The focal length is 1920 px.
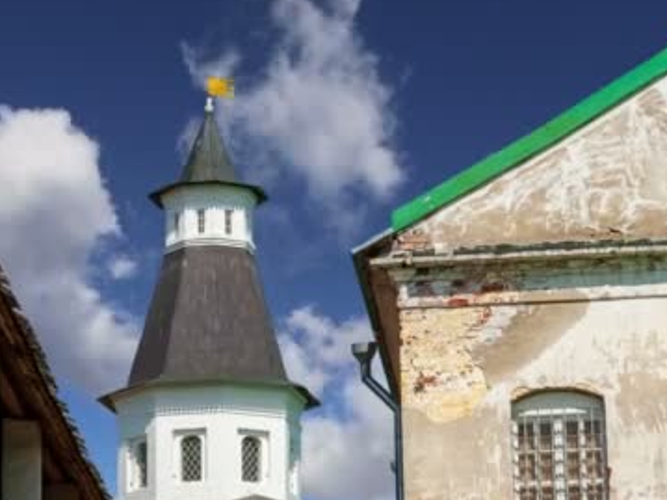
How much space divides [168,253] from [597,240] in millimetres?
36903

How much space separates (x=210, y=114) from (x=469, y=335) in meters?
40.0

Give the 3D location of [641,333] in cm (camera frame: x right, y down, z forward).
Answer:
(281, 76, 1740)

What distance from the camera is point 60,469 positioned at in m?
15.5

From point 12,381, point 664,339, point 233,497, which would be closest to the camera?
point 12,381

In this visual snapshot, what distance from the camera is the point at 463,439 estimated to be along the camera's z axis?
17408 mm

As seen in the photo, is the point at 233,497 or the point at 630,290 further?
the point at 233,497

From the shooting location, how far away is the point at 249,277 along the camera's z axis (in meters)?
53.9

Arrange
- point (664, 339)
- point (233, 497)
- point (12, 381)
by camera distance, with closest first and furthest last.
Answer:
point (12, 381) → point (664, 339) → point (233, 497)

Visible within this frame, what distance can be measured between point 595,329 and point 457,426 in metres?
1.53

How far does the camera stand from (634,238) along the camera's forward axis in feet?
57.4

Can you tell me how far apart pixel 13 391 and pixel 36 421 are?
806mm

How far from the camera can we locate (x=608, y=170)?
17.8 meters

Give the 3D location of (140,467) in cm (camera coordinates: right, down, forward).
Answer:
(-521, 586, 5202)

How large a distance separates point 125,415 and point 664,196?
119 feet

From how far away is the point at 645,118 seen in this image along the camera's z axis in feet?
58.4

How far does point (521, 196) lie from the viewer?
17.8 m

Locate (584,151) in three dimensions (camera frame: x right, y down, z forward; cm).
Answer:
(234, -92, 1782)

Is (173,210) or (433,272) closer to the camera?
(433,272)

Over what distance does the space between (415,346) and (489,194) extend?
1601mm

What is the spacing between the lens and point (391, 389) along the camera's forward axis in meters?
23.6

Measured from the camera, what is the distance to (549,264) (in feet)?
57.7
